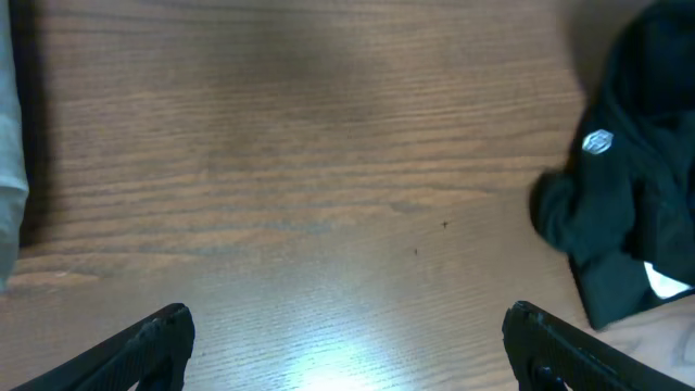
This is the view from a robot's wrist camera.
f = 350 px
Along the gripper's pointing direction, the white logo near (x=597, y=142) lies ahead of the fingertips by 0.270m.
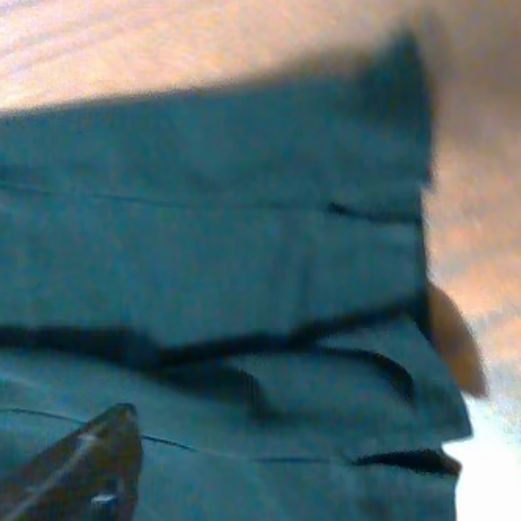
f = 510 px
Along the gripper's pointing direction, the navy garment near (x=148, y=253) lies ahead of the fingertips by 0.159m.
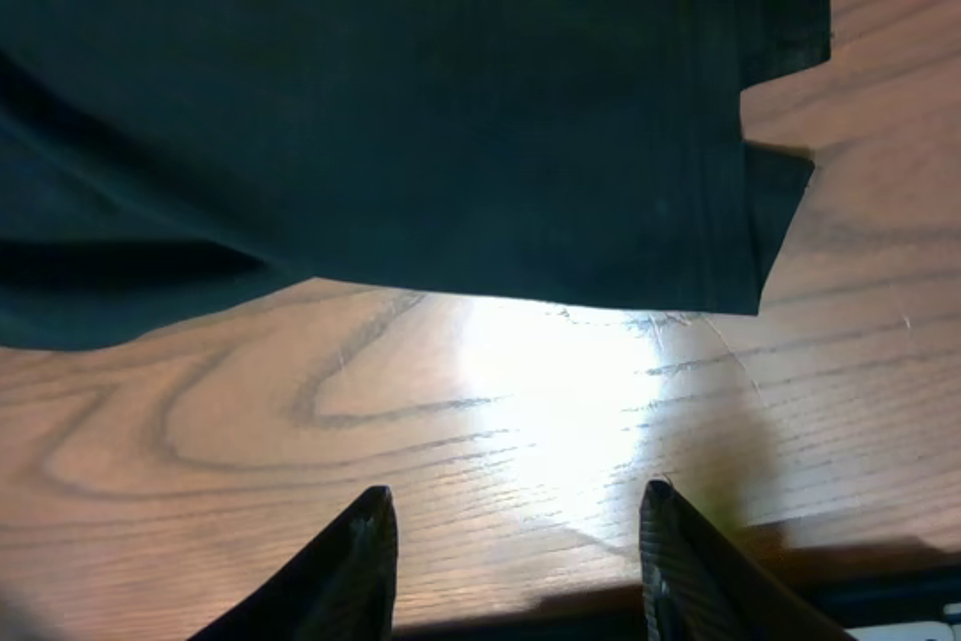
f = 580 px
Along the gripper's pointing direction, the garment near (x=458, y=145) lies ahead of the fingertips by 0.152m.
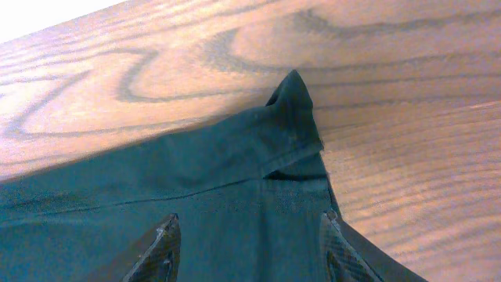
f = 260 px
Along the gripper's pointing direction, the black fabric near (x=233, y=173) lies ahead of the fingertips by 0.094m.
